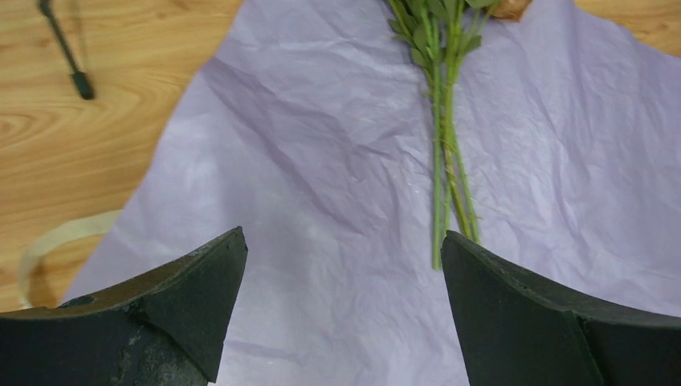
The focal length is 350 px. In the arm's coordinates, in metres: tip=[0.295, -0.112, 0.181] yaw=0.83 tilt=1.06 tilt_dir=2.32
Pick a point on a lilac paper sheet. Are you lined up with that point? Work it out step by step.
Lilac paper sheet: pixel (291, 158)
Going straight down, the gripper lands at: (318, 244)
Gap right in the picture ≈ -0.023 m
Gap up in the picture ≈ 0.070 m
Picture right, in the arm's axes = (cos(yaw), sin(yaw)) = (cos(0.83), sin(0.83)) = (0.675, 0.738)
Picture up, in the arm's axes = (-sin(yaw), cos(yaw)) = (-0.738, 0.675)
Move = gap right × picture right + gap up × picture up = -0.023 × (0.675, 0.738) + 0.070 × (-0.738, 0.675) = (-0.067, 0.030) m
New position = tip + move = (0.295, -0.112) + (-0.067, 0.030) = (0.228, -0.082) m
Distance to move = √((-0.067)² + 0.030²) = 0.073 m
Lined up (within 0.02 m)? 0.073 ≥ 0.02, so no
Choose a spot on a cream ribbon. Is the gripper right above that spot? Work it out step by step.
Cream ribbon: pixel (91, 225)
Going straight down, the gripper lands at: (318, 244)
Gap right in the picture ≈ -0.183 m
Gap up in the picture ≈ 0.012 m
Picture right, in the arm's axes = (cos(yaw), sin(yaw)) = (cos(0.83), sin(0.83)) = (0.675, 0.738)
Picture up, in the arm's axes = (-sin(yaw), cos(yaw)) = (-0.738, 0.675)
Move = gap right × picture right + gap up × picture up = -0.183 × (0.675, 0.738) + 0.012 × (-0.738, 0.675) = (-0.132, -0.127) m
New position = tip + move = (0.295, -0.112) + (-0.132, -0.127) = (0.163, -0.239) m
Distance to move = √((-0.132)² + (-0.127)²) = 0.183 m
Lined up (within 0.02 m)? 0.183 ≥ 0.02, so no
